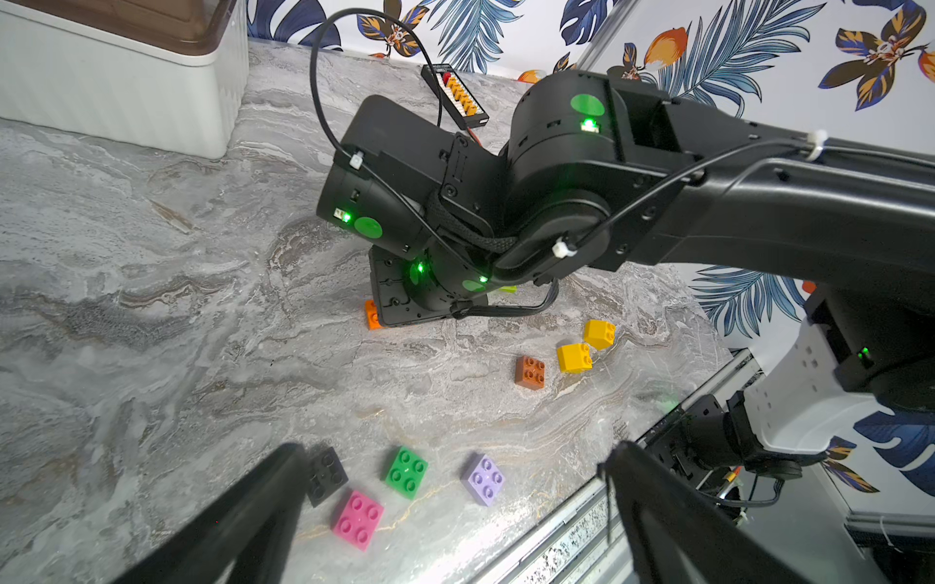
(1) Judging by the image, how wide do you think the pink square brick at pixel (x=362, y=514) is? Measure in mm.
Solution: 32 mm
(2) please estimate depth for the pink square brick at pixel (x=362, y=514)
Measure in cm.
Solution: 28.3 cm
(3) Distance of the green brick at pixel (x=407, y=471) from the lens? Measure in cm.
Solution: 30.9 cm
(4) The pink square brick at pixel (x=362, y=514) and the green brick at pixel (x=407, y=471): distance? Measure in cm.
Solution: 4.8 cm
